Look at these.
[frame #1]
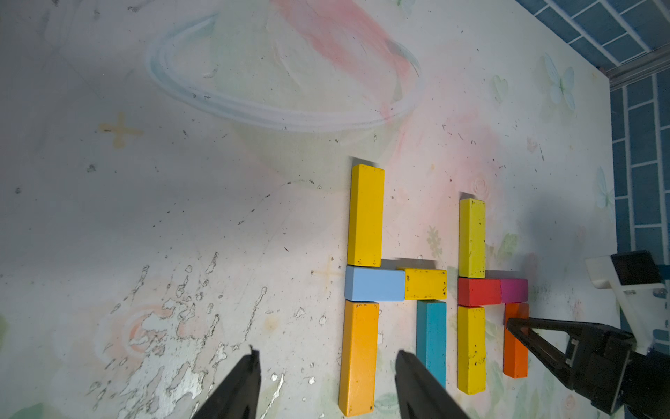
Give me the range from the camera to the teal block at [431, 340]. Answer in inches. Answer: 9.7 inches
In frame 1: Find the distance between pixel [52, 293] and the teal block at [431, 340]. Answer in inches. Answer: 12.0 inches
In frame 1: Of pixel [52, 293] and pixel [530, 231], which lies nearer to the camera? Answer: pixel [52, 293]
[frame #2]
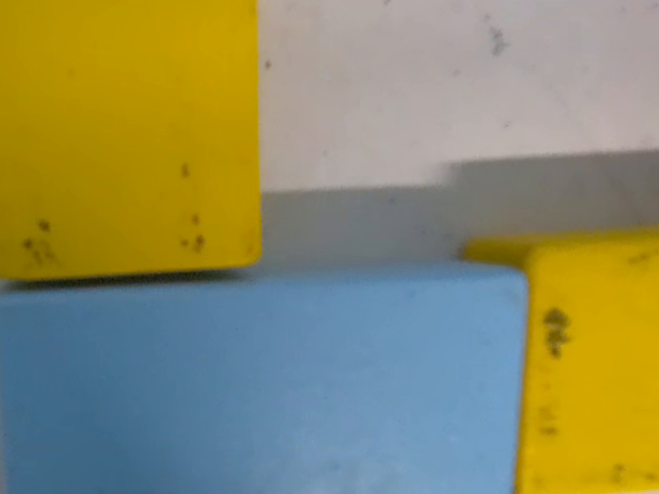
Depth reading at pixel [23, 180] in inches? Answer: 2.5 inches
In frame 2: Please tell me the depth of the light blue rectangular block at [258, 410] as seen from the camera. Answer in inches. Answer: 2.8 inches
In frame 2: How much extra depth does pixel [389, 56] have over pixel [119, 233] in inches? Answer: 0.8 inches
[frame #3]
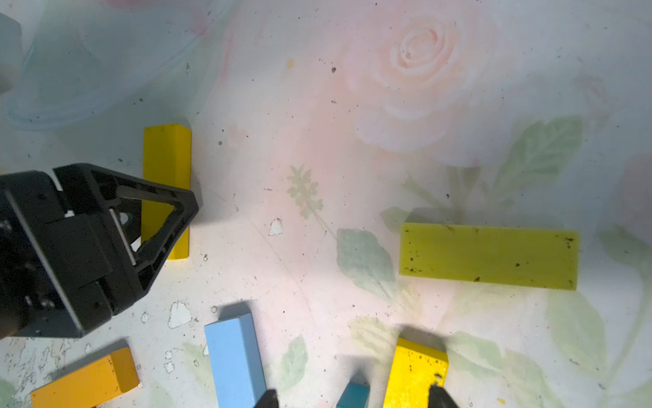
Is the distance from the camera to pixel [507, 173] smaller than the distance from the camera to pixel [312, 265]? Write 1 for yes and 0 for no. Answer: 1
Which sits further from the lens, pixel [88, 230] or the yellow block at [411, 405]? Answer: the yellow block at [411, 405]
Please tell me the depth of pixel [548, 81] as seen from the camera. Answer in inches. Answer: 6.5 inches
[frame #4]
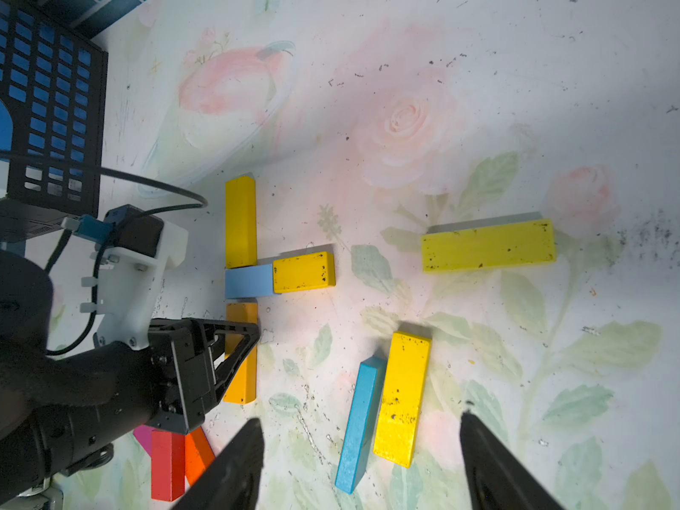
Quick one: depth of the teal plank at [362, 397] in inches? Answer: 8.5 inches
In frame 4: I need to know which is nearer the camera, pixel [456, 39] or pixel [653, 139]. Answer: pixel [653, 139]
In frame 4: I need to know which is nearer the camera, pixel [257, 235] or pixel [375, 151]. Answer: pixel [375, 151]
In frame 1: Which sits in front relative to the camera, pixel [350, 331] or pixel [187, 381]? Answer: pixel [187, 381]
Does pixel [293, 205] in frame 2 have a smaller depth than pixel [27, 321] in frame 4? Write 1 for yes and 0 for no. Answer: 1
